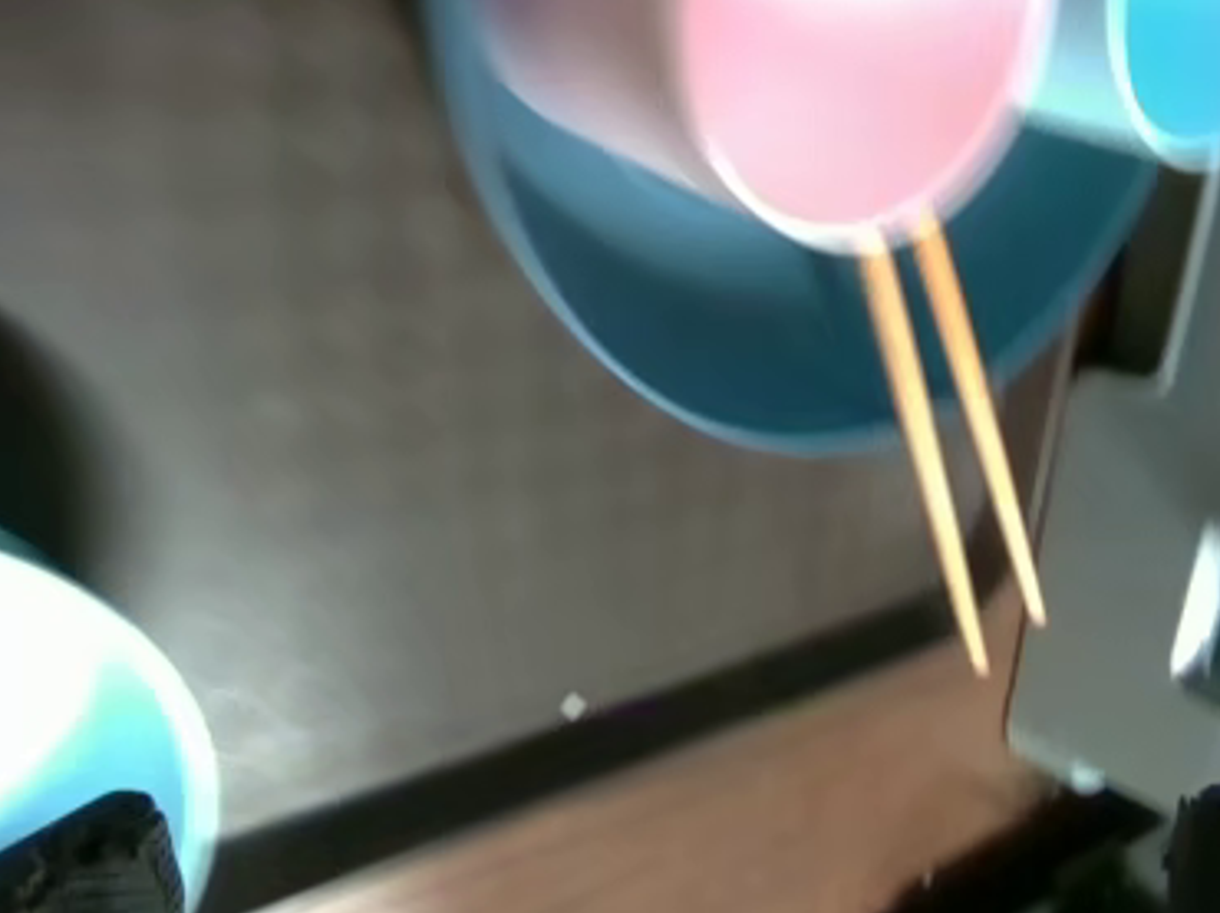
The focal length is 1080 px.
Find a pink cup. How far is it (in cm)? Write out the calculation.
Pixel: (769, 24)
Endpoints: (496, 62), (1043, 62)
Apparent size = 1043 - 496 = 547 px
Actual size: about 9.7 cm
Depth = focal length * actual size / apparent size = 1080 * 9.7 / 547 = 19.2 cm
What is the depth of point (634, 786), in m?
0.317
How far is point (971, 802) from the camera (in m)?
0.433
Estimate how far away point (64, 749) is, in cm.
20.2
